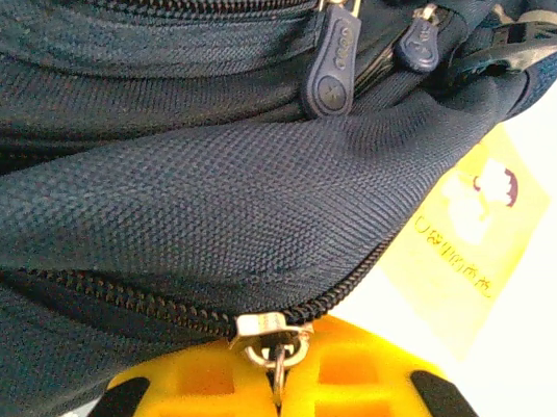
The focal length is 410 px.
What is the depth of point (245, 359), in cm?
7.3
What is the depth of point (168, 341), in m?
0.071
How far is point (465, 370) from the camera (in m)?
0.335
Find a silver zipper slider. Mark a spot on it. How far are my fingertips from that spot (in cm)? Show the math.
Where the fingertips would meet: at (280, 330), depth ≈ 9.4 cm
Silver zipper slider: at (274, 344), depth ≈ 7.2 cm
Forward = object depth - fingertip depth = 7.2 - 9.4 = -2.2 cm
Right of the fingertips ≈ -0.1 cm
Down from the fingertips ≈ -0.5 cm
Total distance = √(forward² + right² + down²) = √((-2.2)² + (-0.1)² + (-0.5)²) = 2.3 cm
